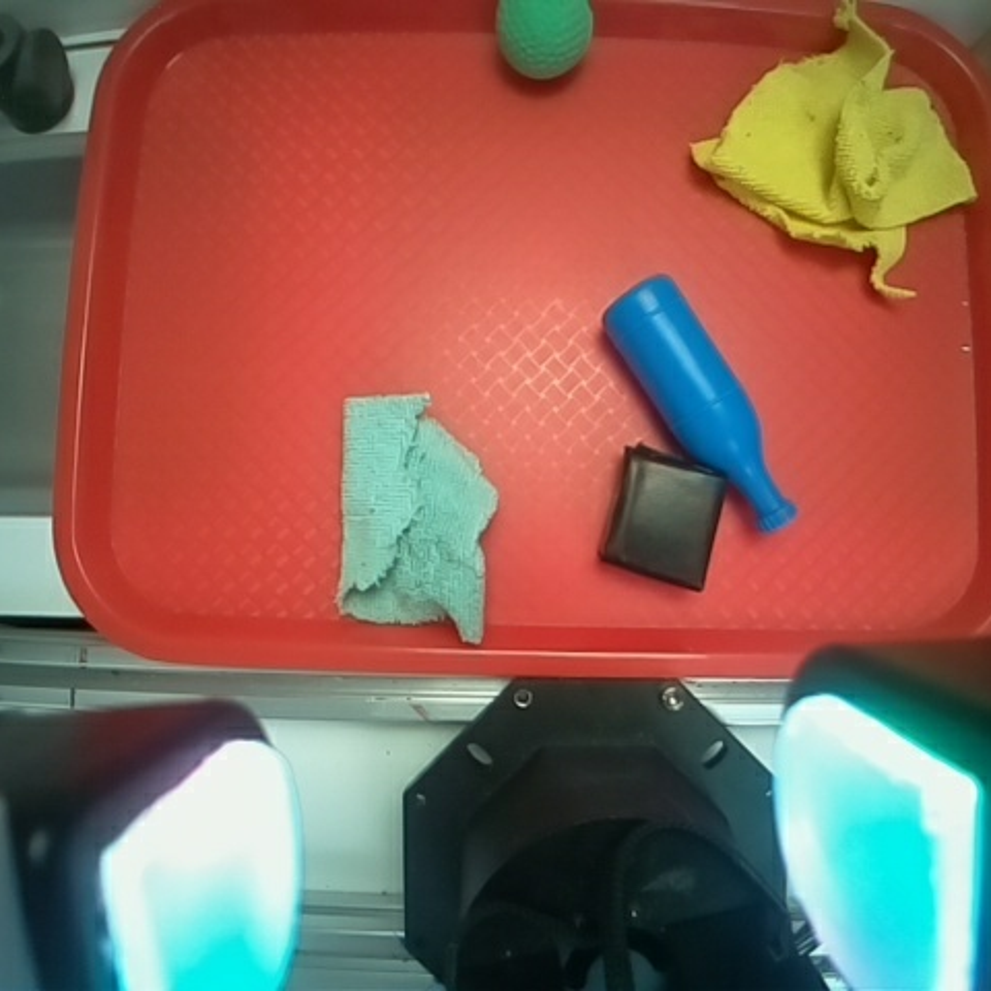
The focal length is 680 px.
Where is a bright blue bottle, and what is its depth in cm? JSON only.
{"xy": [698, 399], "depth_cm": 26.5}
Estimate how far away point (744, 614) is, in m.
0.289
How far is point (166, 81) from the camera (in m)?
0.298
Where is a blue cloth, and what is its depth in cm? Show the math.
Pixel: (411, 515)
Edges: (415, 624), (423, 395)
Apparent span = √((423 − 415)² + (624 − 395)²) = 229 px
Actual span ≈ 9.2 cm
Distance = focal length × actual span / apparent span = 680 × 9.2 / 229 = 27.3 cm
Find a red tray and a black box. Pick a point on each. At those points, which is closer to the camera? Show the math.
Red tray: at (329, 207), depth ≈ 29.5 cm
Black box: at (661, 519), depth ≈ 26.8 cm
Depths: 26.8 < 29.5
Closer to the camera: black box
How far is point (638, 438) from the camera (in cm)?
29.2
